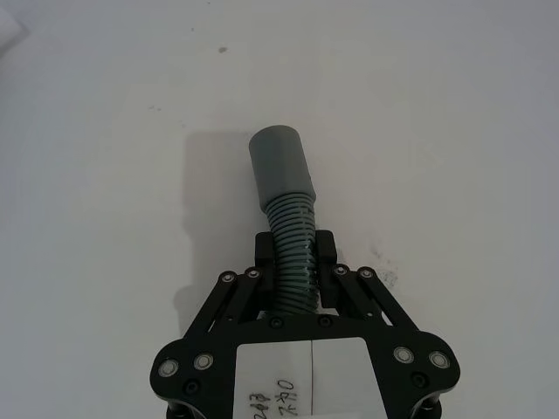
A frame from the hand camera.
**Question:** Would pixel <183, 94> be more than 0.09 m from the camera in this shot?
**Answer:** Yes.

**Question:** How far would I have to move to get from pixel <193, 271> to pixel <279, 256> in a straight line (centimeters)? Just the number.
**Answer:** 4.2

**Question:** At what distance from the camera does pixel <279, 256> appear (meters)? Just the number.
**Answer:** 0.162

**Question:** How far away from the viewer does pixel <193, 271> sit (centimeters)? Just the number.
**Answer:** 16.4

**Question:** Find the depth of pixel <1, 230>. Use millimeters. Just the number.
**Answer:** 167

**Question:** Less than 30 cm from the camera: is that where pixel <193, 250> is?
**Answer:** Yes.

